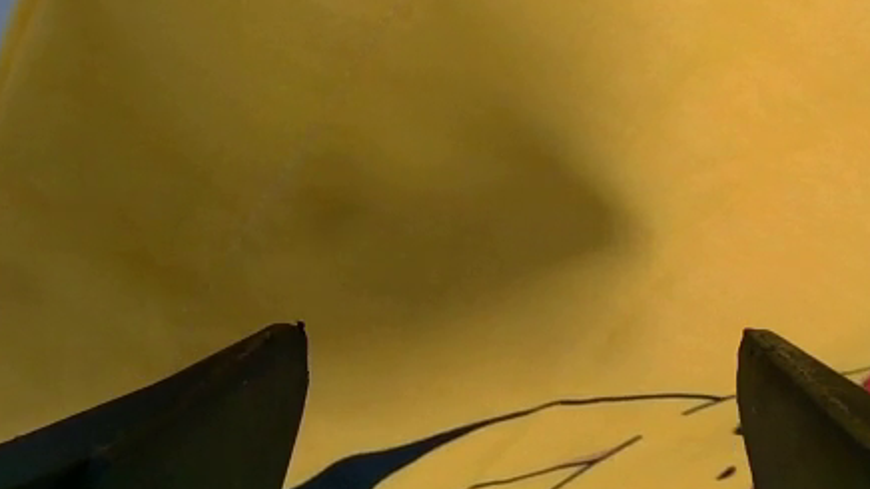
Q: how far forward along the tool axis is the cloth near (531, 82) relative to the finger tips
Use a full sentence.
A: In the pointing direction, the distance still to close between the jaws and the cloth near (531, 82) is 33 mm.
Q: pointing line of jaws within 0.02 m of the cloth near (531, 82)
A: no
